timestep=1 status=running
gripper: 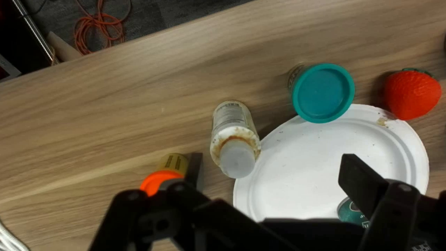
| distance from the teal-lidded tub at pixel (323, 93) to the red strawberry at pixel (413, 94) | 0.085m |
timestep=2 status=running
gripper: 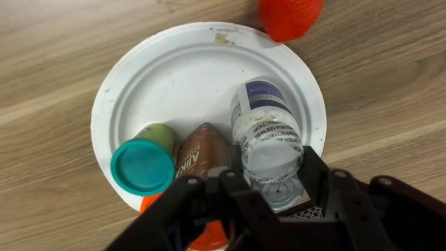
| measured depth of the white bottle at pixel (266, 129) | 0.162m |
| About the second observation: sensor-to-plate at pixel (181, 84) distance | 0.232m |
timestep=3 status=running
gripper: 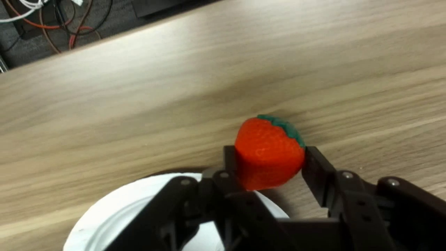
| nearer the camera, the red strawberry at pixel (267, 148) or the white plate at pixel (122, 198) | the red strawberry |
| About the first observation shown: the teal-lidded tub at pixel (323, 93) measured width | 0.051m |
